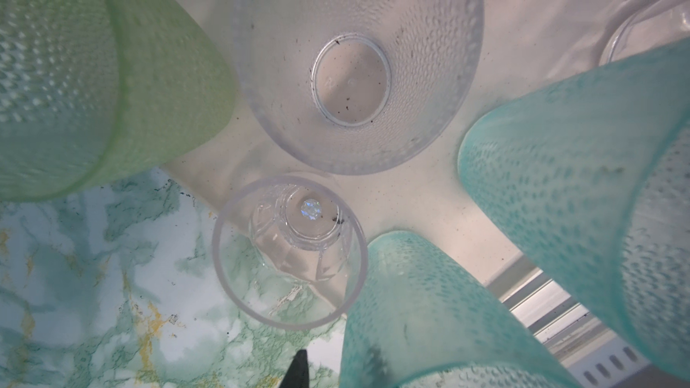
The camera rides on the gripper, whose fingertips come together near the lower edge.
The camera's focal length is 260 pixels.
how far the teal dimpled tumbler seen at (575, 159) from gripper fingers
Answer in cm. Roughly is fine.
9

